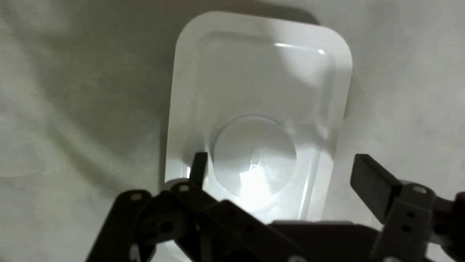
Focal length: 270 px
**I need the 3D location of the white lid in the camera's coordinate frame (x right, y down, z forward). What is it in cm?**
(1.2, -3.6, 18.3)

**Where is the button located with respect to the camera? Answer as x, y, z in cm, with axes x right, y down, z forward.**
(1.5, 1.7, 18.7)

